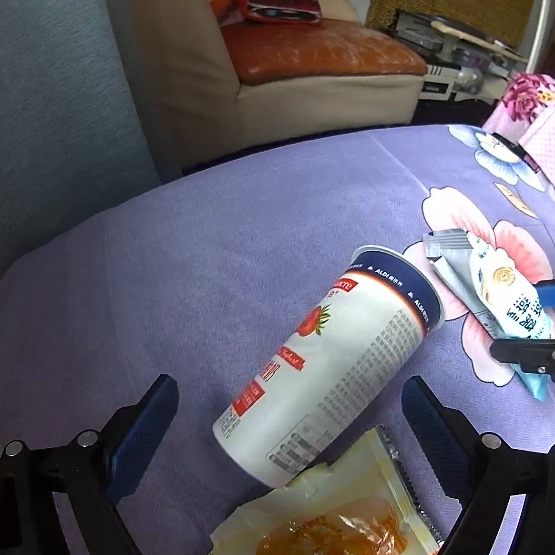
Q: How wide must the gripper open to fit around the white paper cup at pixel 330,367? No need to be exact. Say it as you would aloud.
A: Four centimetres.
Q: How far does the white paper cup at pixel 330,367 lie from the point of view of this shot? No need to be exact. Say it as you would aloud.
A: Eleven centimetres.
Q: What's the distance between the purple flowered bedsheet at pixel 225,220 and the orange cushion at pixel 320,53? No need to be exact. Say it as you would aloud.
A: Seventy-one centimetres.
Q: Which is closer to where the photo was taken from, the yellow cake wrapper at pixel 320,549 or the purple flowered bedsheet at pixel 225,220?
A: The yellow cake wrapper.
